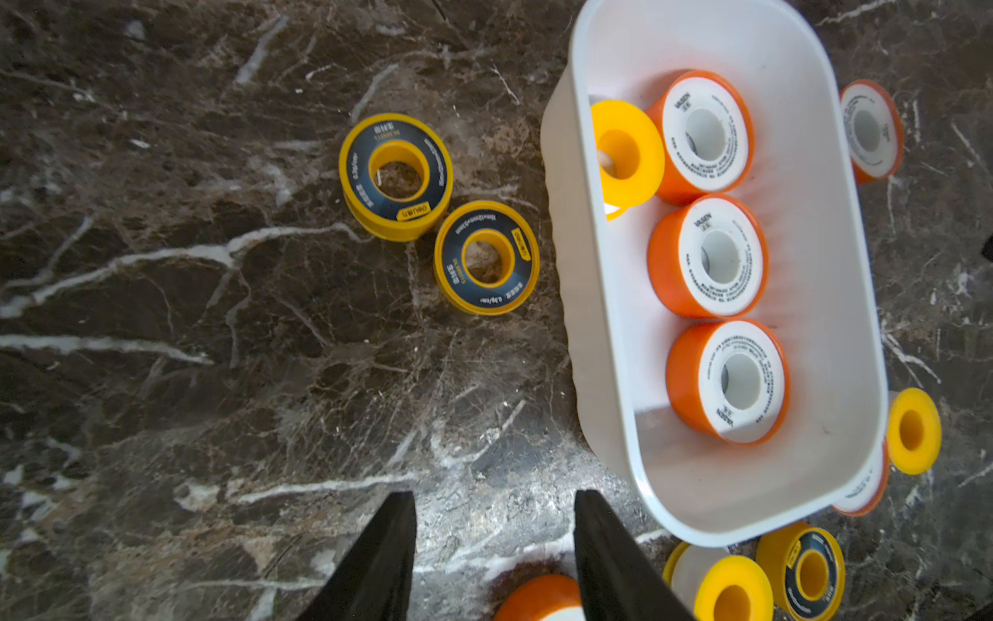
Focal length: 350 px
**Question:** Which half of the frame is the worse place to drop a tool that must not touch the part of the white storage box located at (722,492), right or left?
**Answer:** Right

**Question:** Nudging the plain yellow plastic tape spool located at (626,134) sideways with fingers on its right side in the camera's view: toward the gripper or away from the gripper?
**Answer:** Toward the gripper

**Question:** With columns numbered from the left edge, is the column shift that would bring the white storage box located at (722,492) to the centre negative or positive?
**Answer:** Negative

